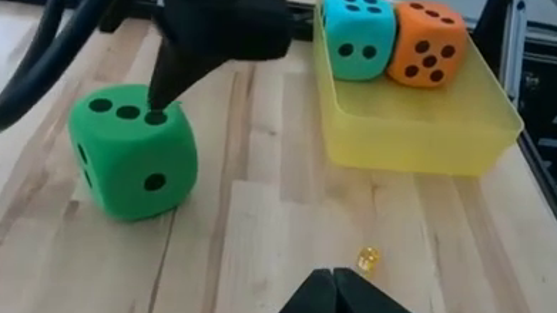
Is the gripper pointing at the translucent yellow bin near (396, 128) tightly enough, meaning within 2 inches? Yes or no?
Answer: No
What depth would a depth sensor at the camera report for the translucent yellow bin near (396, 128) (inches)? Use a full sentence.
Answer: From where the picture was taken, the translucent yellow bin near (396, 128) is about 16.6 inches away.
